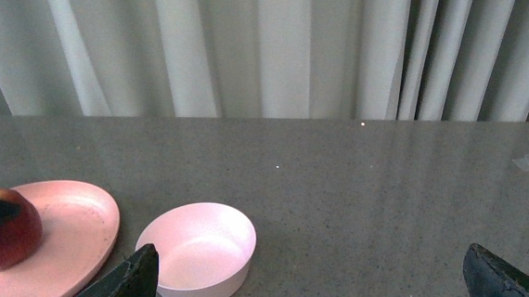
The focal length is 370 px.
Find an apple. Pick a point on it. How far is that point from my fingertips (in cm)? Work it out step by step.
Where the fingertips would meet: pixel (309, 254), depth ~ 10.0 cm
Apple: pixel (13, 231), depth ~ 38.9 cm
Forward = object depth - fingertip depth = 38.9 - 10.0 = 28.9 cm
Right of the fingertips ~ -29.2 cm
Down from the fingertips ~ 4.1 cm
Total distance = sqrt(forward**2 + right**2 + down**2) = sqrt(28.9**2 + (-29.2)**2 + 4.1**2) = 41.3 cm
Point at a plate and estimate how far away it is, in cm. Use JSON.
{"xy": [79, 213], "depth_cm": 48.6}
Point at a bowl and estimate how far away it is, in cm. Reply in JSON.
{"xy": [202, 240], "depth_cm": 44.1}
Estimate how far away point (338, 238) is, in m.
0.447
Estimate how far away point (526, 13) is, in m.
0.603
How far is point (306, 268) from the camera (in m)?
0.406
